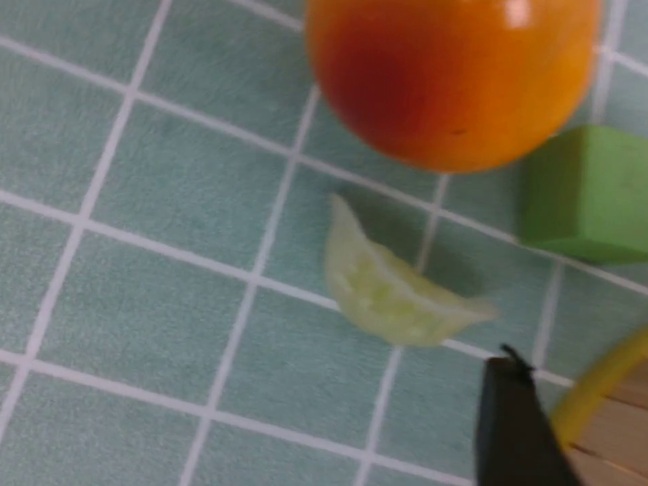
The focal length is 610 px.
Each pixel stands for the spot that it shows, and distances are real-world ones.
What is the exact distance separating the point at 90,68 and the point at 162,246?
0.056m

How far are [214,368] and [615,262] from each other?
136 millimetres

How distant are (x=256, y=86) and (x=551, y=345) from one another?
13.1 cm

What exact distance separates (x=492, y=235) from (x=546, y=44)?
0.279 feet

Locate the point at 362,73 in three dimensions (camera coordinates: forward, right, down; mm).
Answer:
(145, 9, -40)

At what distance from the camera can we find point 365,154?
0.199 m

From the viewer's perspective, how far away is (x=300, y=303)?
188 mm

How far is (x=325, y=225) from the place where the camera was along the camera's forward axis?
0.193 metres

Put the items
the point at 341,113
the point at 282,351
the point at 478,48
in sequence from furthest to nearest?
1. the point at 282,351
2. the point at 341,113
3. the point at 478,48

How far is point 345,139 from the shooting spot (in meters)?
0.199

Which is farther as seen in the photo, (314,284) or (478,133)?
(314,284)

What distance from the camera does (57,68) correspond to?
18.2cm

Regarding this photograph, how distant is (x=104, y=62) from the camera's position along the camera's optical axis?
0.608ft

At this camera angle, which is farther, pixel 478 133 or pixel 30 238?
pixel 30 238

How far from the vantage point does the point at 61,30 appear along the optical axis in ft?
0.604

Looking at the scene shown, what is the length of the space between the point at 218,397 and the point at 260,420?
1.4 cm

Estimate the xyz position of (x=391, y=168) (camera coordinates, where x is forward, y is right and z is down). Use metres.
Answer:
(0.201, 0.022, -0.025)

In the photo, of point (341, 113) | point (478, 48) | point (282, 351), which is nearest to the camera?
point (478, 48)

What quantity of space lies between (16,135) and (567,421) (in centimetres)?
18.4

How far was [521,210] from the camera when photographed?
0.674 ft

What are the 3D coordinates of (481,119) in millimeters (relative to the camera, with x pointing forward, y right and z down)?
(140, 37, -29)

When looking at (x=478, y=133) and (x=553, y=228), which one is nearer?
(x=478, y=133)

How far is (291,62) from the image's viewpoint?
198mm
